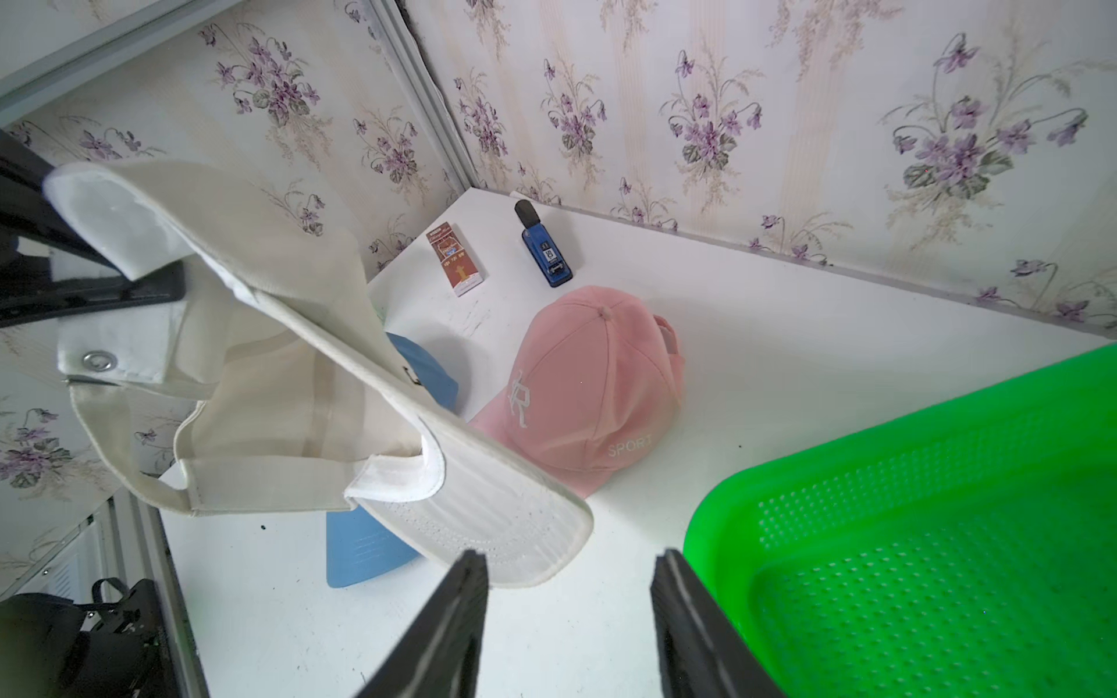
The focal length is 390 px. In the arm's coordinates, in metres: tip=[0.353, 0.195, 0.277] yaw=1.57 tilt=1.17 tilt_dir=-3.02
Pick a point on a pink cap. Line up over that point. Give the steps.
Pink cap: at (587, 403)
Spot straight below the gripper: (664, 655)
Error right in the picture ≈ -0.035 m
Error up in the picture ≈ 0.165 m
Picture right, in the arm's axes = (cos(yaw), sin(yaw)) = (cos(1.57), sin(1.57)) = (0.001, 1.000)
Picture up, in the arm's axes = (-sin(yaw), cos(yaw)) = (-1.000, 0.001)
Move = error right × picture right + error up × picture up = -0.035 × (0.001, 1.000) + 0.165 × (-1.000, 0.001) = (-0.165, -0.035) m
Target = tip + move = (0.353, 0.195) + (-0.165, -0.035) = (0.188, 0.160) m
Distance to move = √((-0.165)² + (-0.035)²) = 0.169 m
Already lined up (within 0.02 m)? 0.169 ≥ 0.02, so no
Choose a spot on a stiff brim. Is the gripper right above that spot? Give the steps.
Stiff brim: at (595, 478)
Spot straight below the gripper: (664, 655)
Error right in the picture ≈ -0.045 m
Error up in the picture ≈ 0.130 m
Picture right, in the arm's axes = (cos(yaw), sin(yaw)) = (cos(1.57), sin(1.57)) = (0.001, 1.000)
Picture up, in the arm's axes = (-sin(yaw), cos(yaw)) = (-1.000, 0.001)
Move = error right × picture right + error up × picture up = -0.045 × (0.001, 1.000) + 0.130 × (-1.000, 0.001) = (-0.130, -0.045) m
Target = tip + move = (0.353, 0.195) + (-0.130, -0.045) = (0.223, 0.150) m
Distance to move = √((-0.130)² + (-0.045)²) = 0.138 m
Lined up (within 0.02 m)? 0.138 ≥ 0.02, so no
